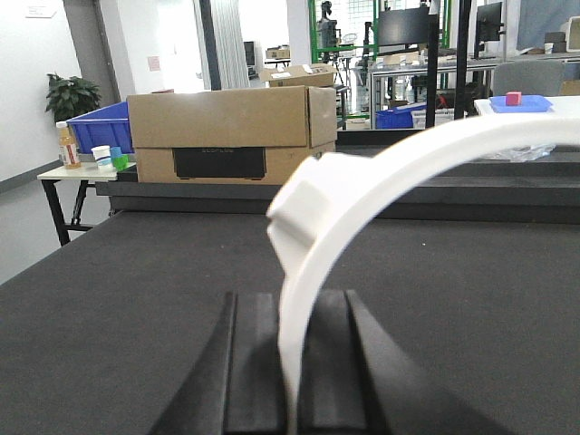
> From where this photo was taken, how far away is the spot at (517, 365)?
Close to 54.0cm.
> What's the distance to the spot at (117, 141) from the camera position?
It's 172.9cm away.
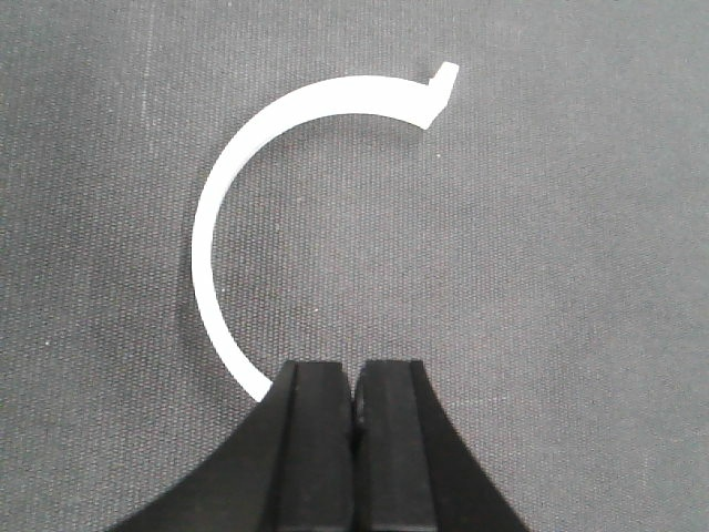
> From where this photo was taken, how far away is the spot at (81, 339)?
Close to 23.0cm.
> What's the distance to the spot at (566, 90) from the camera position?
It's 30.8cm away.
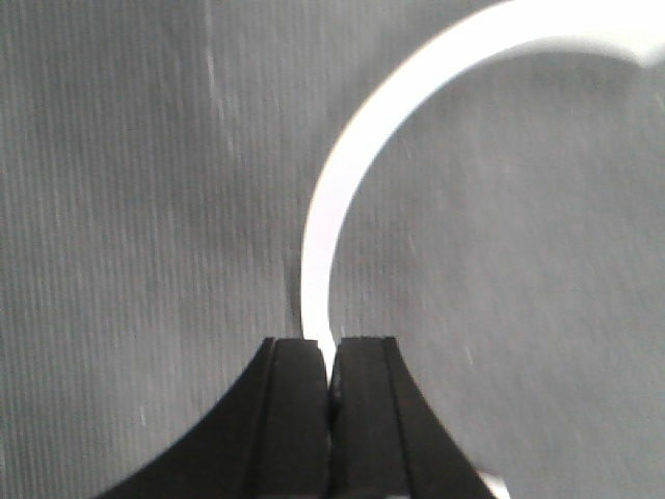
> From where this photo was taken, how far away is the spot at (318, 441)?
Close to 7.6cm.
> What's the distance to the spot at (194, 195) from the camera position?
It's 16.4cm away.
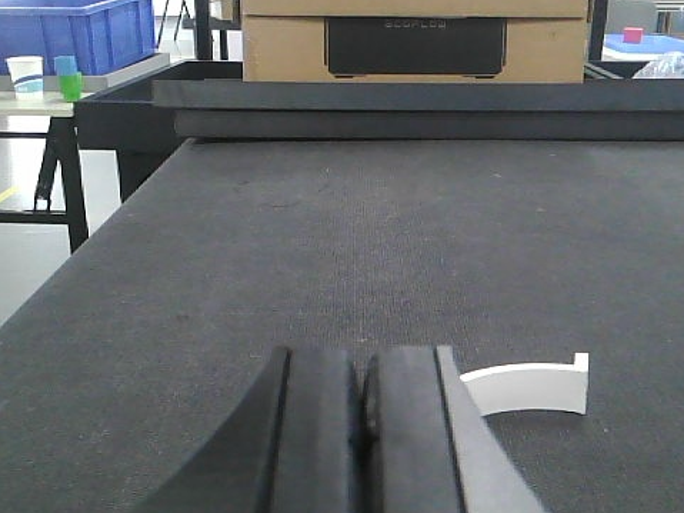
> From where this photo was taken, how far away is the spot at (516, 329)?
Close to 47.9cm.
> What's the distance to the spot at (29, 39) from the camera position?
It's 138.7cm away.
